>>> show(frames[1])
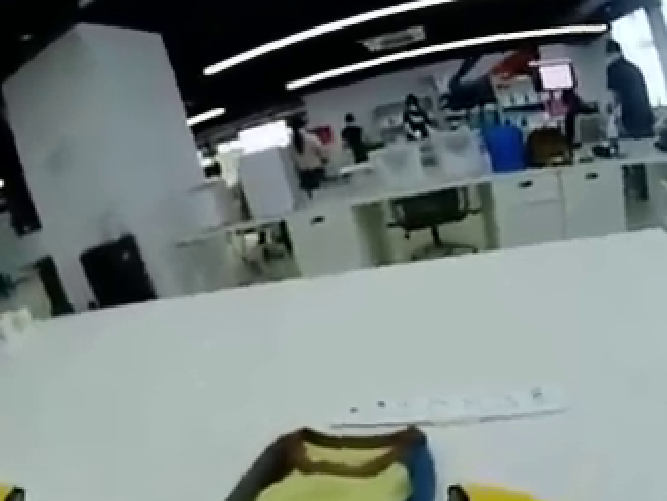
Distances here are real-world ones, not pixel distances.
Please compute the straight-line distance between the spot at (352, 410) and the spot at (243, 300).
Around 0.6 metres, point to point.
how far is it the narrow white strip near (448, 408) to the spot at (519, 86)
Looks like 7.5 metres.
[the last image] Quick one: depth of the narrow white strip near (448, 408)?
The camera is 0.5 metres from the narrow white strip near (448, 408).
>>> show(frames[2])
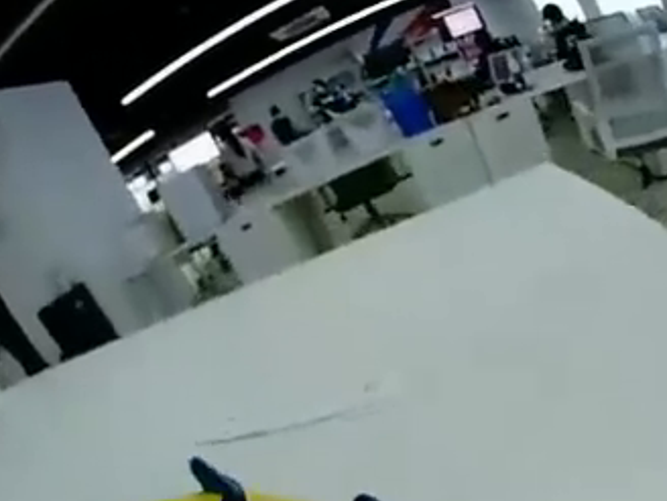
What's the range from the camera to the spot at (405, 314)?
The camera is 0.6 metres from the spot at (405, 314).
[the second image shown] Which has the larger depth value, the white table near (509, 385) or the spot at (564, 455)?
The white table near (509, 385) is deeper.
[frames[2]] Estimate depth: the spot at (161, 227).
It's about 2.7 metres away.
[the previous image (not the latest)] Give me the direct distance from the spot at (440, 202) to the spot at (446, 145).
I get 1.0 metres.
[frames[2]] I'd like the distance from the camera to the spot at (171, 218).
Its depth is about 2.7 metres.
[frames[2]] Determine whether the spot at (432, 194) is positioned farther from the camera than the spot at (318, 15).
No.
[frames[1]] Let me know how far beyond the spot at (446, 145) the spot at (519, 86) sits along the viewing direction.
About 4.3 metres.
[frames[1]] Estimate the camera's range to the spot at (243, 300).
Roughly 1.1 metres.
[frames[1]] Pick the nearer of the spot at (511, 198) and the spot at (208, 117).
The spot at (511, 198) is in front.
